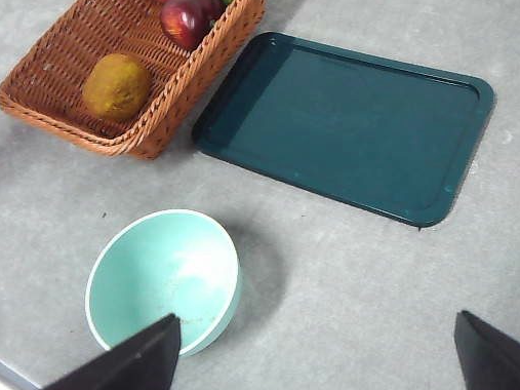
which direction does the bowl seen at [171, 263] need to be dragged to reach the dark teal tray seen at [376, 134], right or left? right
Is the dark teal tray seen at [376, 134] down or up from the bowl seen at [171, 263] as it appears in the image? up
